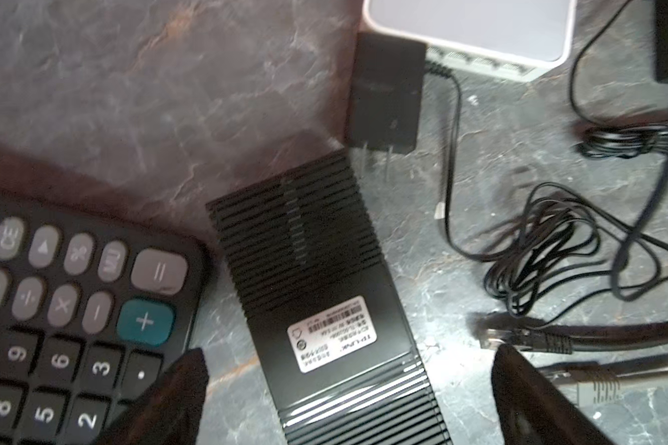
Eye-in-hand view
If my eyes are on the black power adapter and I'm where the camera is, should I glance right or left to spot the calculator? left
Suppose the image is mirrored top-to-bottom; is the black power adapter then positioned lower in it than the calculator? yes
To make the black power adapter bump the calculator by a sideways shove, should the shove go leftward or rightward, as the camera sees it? leftward
